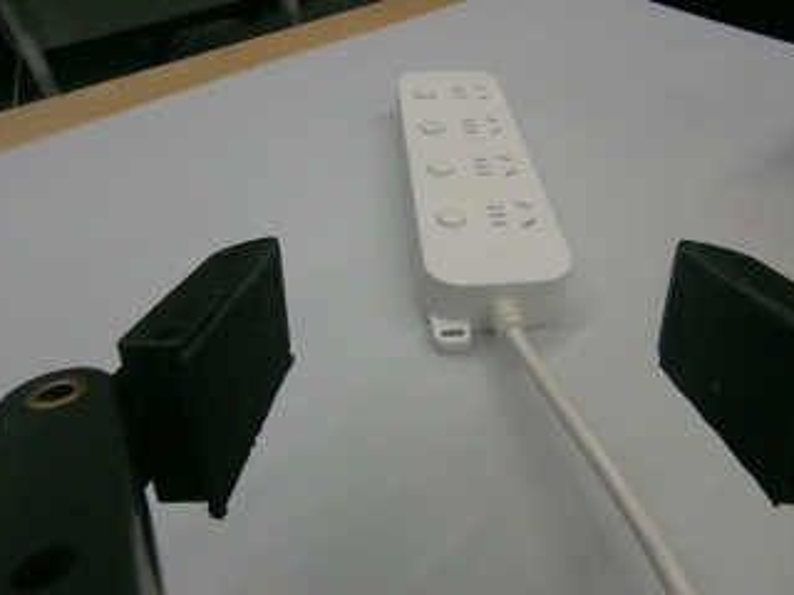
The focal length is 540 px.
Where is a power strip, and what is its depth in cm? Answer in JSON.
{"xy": [492, 256], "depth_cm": 24.4}
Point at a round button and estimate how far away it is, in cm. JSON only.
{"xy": [452, 216], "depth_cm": 26.0}
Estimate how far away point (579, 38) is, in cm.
49.5
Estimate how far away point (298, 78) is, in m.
0.428
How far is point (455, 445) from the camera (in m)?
0.214
